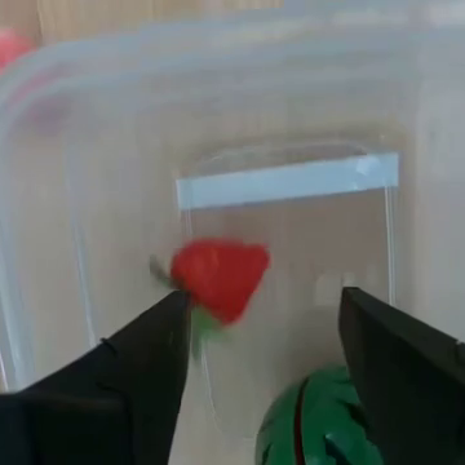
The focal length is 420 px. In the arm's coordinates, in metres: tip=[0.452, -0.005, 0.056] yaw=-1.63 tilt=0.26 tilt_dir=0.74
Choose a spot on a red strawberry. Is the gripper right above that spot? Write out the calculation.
Red strawberry: pixel (217, 265)
Spot straight below the gripper: (278, 256)
Error right in the picture ≈ -0.022 m
Error up in the picture ≈ -0.001 m
Picture right, in the arm's axes = (cos(yaw), sin(yaw)) = (cos(-1.63), sin(-1.63)) = (-0.059, -0.998)
Picture up, in the arm's axes = (-sin(yaw), cos(yaw)) = (0.998, -0.059)
Move = error right × picture right + error up × picture up = -0.022 × (-0.059, -0.998) + (-0.001) × (0.998, -0.059) = (0.000, 0.022) m
Target = tip + move = (0.452, -0.005) + (0.000, 0.022) = (0.452, 0.017) m
Distance to move = √(0.000² + 0.022²) = 0.022 m
Lined up (within 0.02 m)? 0.022 ≥ 0.02, so no
